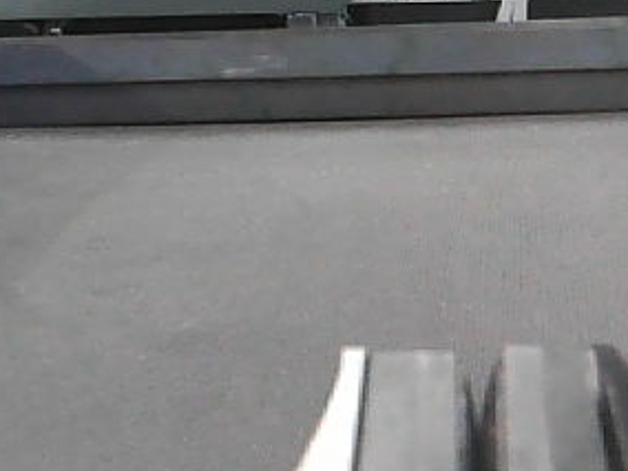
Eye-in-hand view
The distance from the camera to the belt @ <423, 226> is 716mm.
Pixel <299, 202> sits 785mm from the camera.
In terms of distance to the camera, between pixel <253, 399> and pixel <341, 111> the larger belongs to pixel <341, 111>.
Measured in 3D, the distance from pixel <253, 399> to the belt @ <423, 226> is 235mm.
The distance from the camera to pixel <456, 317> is 577mm.
